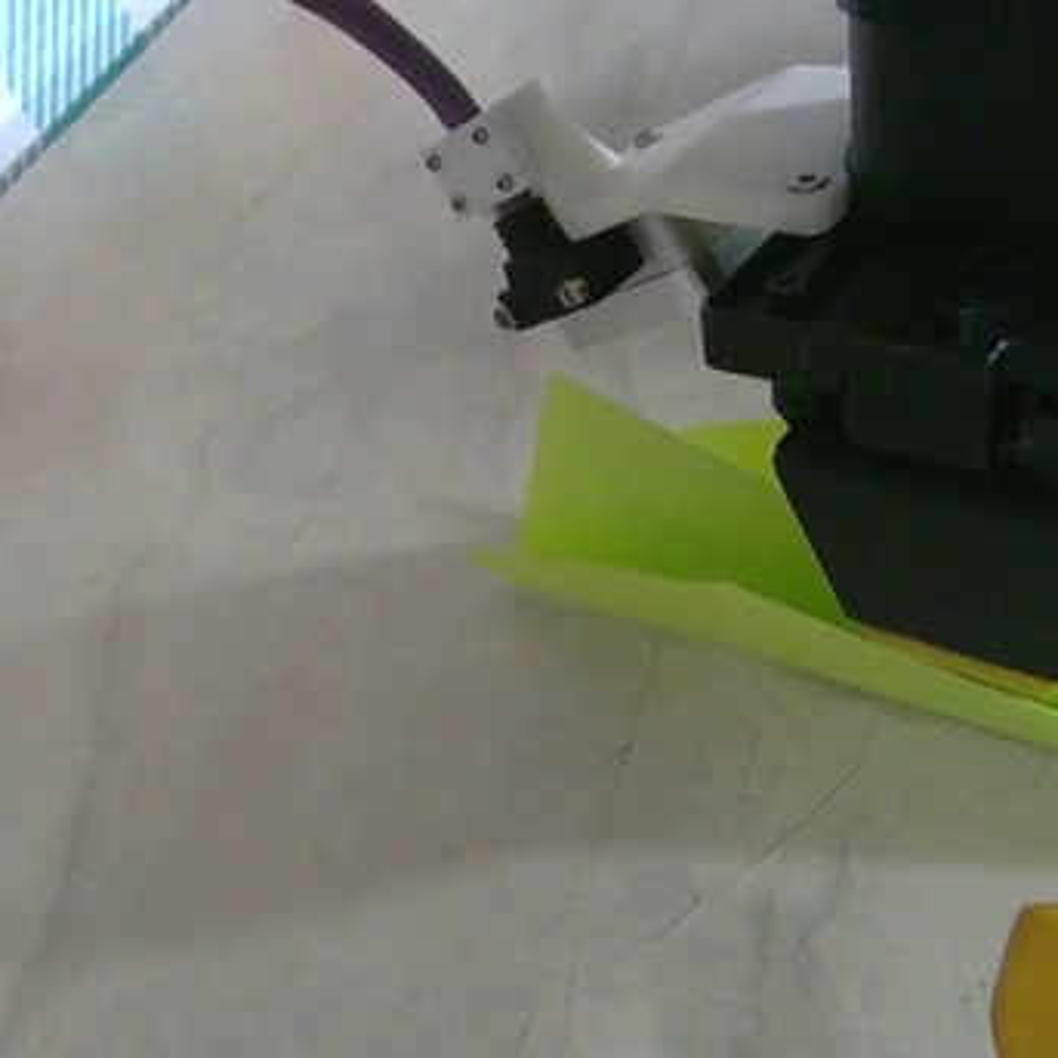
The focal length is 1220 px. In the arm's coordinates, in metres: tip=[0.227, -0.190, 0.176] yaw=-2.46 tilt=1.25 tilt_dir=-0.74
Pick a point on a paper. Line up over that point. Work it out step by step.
Paper: at (670, 532)
Where the gripper would land: below the image
Offset right in the image ≈ 0.015 m
Offset up in the image ≈ 0.164 m
Image right, in the arm's axes = (cos(yaw), sin(yaw)) = (cos(-2.46), sin(-2.46)) = (-0.777, -0.630)
Image up, in the arm's axes = (-sin(yaw), cos(yaw)) = (0.630, -0.777)
Move = offset right × image right + offset up × image up = 0.015 × (-0.777, -0.630) + 0.164 × (0.630, -0.777) = (0.092, -0.137) m
Target = tip + move = (0.227, -0.190) + (0.092, -0.137) = (0.319, -0.327) m
Length of the move = √(0.092² + (-0.137)²) = 0.165 m
Already lined up (within 0.02 m)? 0.165 ≥ 0.02, so no
